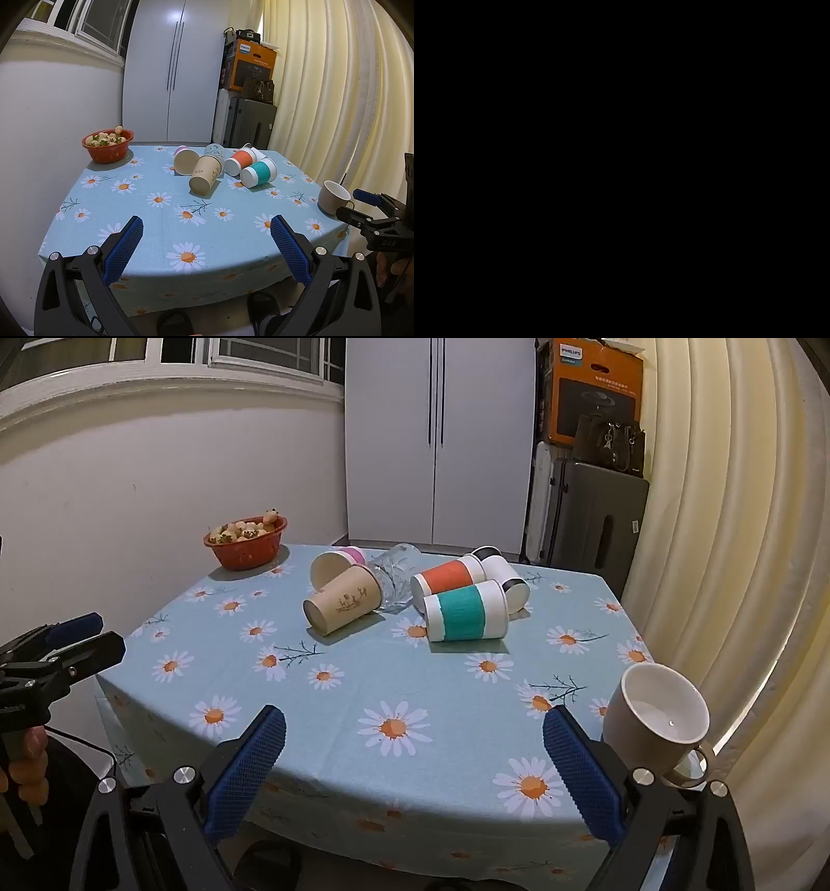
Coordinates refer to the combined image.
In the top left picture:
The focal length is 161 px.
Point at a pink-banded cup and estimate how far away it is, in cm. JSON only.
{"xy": [184, 161], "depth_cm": 42.9}
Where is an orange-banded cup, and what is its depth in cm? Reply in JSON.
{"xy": [240, 161], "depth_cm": 45.7}
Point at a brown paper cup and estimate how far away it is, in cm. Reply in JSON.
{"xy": [204, 173], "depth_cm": 36.1}
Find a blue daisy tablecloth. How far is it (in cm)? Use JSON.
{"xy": [160, 232], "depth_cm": 26.2}
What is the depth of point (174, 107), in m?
1.546
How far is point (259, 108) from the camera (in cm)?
123.7
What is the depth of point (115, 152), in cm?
42.0
